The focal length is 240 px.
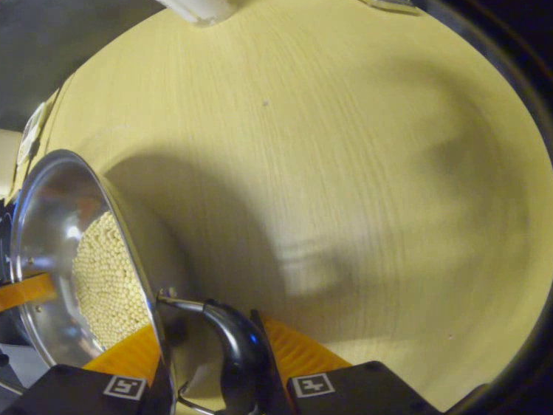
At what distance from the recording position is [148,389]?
5.0cm

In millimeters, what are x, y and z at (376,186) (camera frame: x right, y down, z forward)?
(62, -15, 136)

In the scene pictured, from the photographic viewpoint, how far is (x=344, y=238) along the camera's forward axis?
0.455 ft

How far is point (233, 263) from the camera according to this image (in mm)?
156

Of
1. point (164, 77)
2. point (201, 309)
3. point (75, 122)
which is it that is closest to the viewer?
point (201, 309)

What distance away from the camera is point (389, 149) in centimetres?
13.6

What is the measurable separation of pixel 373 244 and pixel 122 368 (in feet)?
0.484

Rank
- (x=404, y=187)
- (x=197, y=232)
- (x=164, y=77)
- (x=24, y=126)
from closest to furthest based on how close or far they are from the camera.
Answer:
(x=404, y=187)
(x=197, y=232)
(x=164, y=77)
(x=24, y=126)

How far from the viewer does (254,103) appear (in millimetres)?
165

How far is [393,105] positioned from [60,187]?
0.967ft

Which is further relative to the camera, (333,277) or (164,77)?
(164,77)

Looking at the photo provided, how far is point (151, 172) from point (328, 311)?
0.188 metres

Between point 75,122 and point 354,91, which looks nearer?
point 354,91

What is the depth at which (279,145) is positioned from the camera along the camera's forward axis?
0.156m

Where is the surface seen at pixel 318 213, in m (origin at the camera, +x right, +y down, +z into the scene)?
(0.026, 0.004, 0.145)

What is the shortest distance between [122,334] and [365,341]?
0.215 meters

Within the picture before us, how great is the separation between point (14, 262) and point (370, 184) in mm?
376

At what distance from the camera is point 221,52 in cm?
18.1

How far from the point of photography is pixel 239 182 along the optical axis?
0.161 meters

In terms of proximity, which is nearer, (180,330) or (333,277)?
(180,330)

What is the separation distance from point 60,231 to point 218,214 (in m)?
0.202

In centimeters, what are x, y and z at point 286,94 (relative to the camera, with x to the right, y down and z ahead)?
(1.3, -9.4, 15.8)

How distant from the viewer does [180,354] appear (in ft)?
0.297
